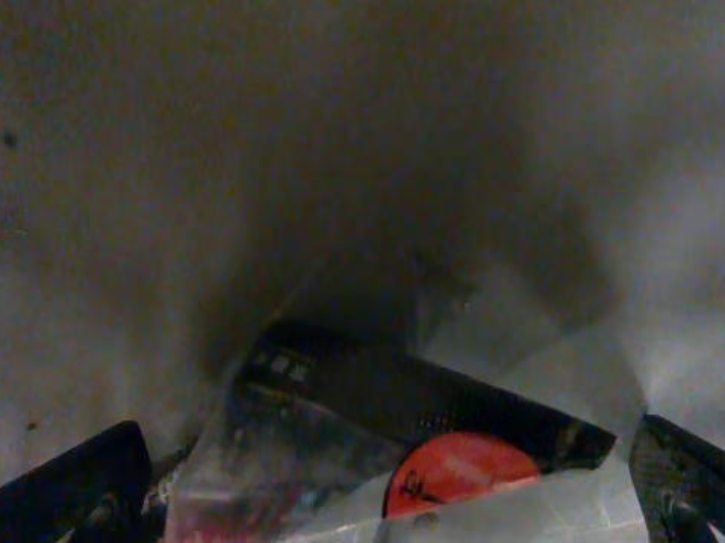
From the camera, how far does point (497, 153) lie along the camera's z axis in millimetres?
80

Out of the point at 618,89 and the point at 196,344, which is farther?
the point at 196,344

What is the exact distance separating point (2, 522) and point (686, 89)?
112 mm

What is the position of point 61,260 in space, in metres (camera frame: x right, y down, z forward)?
(-0.060, -0.002, 0.102)

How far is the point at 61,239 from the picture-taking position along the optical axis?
10.0 centimetres

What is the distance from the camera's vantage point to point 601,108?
0.075m

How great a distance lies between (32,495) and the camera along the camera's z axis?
0.069m

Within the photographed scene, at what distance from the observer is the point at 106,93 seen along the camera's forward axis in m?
0.089

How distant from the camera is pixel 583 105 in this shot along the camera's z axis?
75 mm

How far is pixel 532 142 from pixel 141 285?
79 mm

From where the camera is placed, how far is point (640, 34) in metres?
0.070

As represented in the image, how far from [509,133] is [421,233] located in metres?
0.022

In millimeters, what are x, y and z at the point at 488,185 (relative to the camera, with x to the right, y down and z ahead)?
(21, -15, 83)

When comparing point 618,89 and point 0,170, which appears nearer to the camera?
point 618,89

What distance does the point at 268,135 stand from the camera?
0.086 metres

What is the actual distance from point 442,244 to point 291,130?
33 millimetres

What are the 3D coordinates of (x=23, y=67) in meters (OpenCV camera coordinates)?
(-0.060, -0.036, 0.090)

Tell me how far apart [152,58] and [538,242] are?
73mm

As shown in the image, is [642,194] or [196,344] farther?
[196,344]

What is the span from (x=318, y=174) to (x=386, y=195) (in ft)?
0.041

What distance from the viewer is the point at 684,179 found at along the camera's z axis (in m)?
0.076
